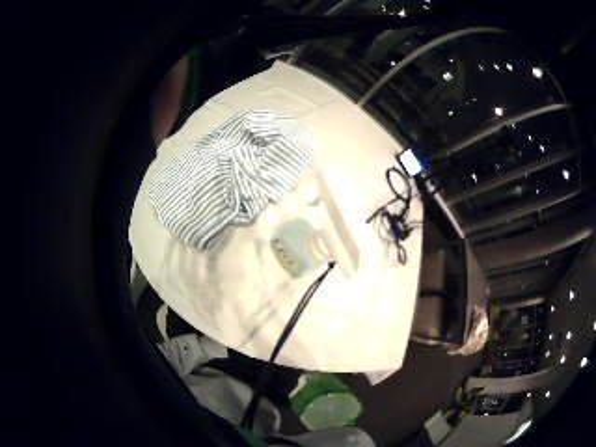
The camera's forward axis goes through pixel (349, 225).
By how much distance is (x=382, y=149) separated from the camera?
58.9 centimetres

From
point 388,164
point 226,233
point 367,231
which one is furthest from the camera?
point 388,164

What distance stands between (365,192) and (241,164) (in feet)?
1.048

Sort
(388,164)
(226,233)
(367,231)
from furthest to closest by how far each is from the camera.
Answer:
1. (388,164)
2. (367,231)
3. (226,233)

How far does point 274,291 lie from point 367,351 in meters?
0.252

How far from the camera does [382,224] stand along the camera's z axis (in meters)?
0.419

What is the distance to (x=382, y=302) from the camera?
34.1 cm

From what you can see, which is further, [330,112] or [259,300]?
[330,112]

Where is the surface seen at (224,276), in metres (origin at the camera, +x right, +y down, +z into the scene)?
(-0.202, 0.082, 0.181)

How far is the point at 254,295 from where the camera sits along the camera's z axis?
0.200m

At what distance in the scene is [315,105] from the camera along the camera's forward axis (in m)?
0.450

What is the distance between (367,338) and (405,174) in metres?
0.627

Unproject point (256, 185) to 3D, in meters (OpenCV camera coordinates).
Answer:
(-0.168, -0.072, 0.234)

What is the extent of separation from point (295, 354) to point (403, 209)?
1.688 feet

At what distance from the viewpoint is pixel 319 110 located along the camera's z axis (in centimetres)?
44.8

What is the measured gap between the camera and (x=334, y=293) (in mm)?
282

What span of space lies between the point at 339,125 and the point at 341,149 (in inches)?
5.54

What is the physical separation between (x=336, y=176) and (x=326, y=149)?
93mm

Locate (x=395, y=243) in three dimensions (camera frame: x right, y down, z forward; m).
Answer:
(0.133, 0.051, 0.426)

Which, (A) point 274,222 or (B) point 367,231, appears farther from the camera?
(B) point 367,231

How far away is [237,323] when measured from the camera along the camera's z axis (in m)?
0.165

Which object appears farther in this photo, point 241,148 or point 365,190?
point 365,190

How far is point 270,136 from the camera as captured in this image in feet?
0.718
